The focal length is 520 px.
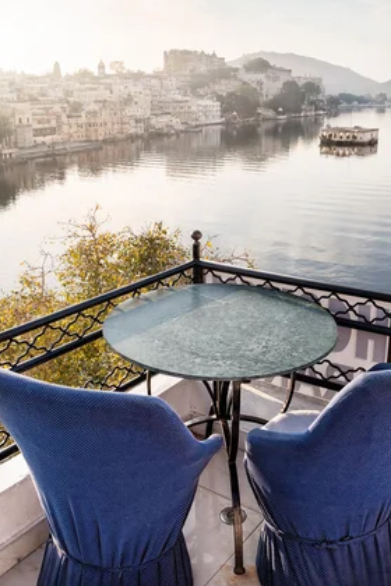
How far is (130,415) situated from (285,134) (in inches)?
2429

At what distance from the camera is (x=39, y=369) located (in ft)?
33.7

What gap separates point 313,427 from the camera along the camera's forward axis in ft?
4.26

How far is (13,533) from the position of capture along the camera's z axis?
5.82 feet

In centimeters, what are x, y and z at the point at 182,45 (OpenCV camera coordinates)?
(-171, -3141, 6396)

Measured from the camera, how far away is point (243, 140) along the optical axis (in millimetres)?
55804

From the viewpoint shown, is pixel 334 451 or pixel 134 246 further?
pixel 134 246

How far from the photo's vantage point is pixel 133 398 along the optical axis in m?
1.12

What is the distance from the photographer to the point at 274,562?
5.28 feet

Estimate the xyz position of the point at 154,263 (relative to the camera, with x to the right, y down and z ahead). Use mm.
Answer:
(-1046, -776, 13315)

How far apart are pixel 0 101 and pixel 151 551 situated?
1941 inches

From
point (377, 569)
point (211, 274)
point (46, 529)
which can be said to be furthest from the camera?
point (211, 274)

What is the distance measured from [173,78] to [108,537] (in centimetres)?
6605

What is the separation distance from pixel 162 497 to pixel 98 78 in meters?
60.1

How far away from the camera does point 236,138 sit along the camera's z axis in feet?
183

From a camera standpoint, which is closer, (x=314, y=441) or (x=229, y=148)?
(x=314, y=441)

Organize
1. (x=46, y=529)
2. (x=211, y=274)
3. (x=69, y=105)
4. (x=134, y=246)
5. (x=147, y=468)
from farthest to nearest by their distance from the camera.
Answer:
(x=69, y=105)
(x=134, y=246)
(x=211, y=274)
(x=46, y=529)
(x=147, y=468)

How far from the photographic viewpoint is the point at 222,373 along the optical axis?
153 cm

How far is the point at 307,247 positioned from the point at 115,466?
3617cm

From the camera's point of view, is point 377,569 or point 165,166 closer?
point 377,569

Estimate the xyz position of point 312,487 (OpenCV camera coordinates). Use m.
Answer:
(0.30, 0.51, 1.40)

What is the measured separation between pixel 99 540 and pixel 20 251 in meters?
35.9

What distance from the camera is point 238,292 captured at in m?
2.22
